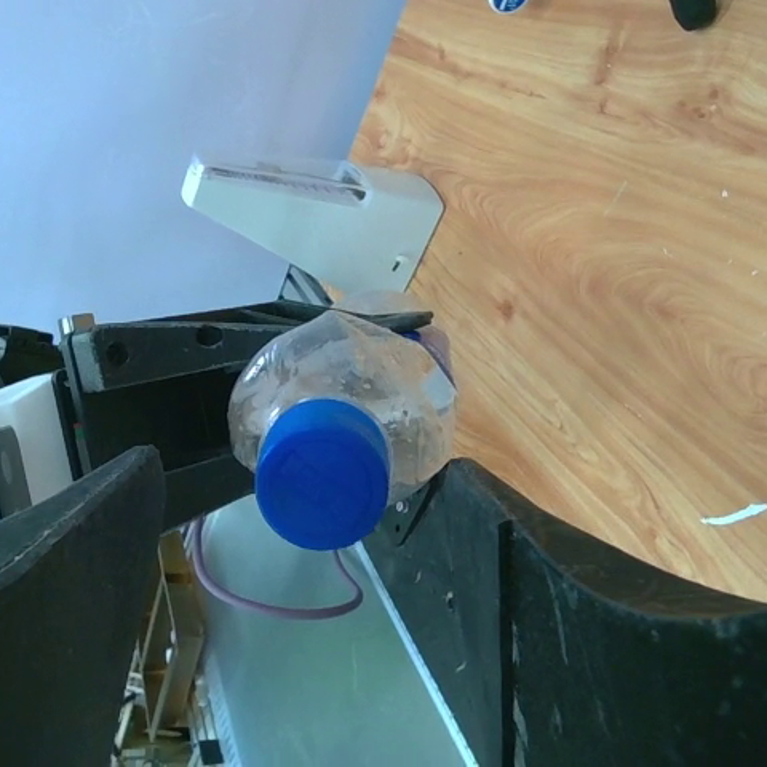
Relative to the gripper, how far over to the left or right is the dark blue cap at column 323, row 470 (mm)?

5 mm right

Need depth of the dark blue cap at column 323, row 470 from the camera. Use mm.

146 mm

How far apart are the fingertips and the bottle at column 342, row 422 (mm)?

13 mm

